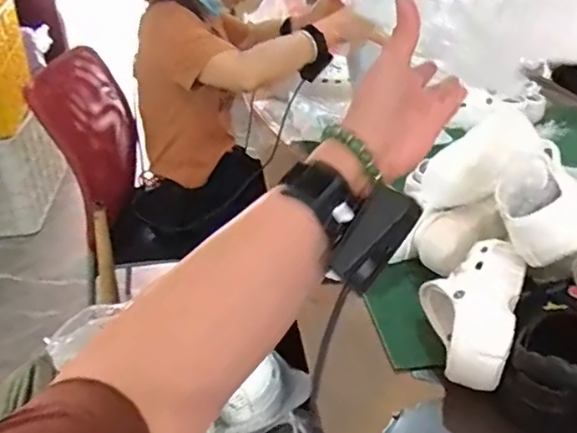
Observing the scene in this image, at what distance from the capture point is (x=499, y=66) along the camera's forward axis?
1302mm

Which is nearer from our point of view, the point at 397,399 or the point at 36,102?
the point at 397,399

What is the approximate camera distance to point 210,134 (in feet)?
3.974

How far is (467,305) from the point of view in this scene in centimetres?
69.9

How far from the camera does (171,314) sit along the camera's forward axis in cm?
34.1

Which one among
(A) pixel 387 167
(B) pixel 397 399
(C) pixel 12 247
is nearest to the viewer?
(A) pixel 387 167

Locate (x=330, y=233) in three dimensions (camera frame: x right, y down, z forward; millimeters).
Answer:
(28, 12, 376)

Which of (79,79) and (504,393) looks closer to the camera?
(504,393)

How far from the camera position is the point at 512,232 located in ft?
2.408

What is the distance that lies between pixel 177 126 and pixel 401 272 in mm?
594

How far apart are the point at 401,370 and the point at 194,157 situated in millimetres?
700

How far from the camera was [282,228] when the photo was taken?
1.217ft

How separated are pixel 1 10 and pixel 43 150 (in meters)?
0.511

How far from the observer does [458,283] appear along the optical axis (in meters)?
0.736

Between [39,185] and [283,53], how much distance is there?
149.8 cm

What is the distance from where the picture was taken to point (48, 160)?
2171mm

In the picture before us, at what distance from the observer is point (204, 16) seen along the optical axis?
123.7cm

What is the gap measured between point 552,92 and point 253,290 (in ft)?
5.032

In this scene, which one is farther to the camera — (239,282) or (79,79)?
(79,79)

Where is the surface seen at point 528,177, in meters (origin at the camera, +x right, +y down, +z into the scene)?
(0.314, -0.051, 0.728)

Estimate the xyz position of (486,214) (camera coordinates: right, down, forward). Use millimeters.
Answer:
(316, -3, 888)

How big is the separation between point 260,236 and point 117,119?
49.00 inches

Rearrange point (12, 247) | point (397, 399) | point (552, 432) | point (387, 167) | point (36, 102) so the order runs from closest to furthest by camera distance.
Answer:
point (387, 167), point (552, 432), point (397, 399), point (36, 102), point (12, 247)
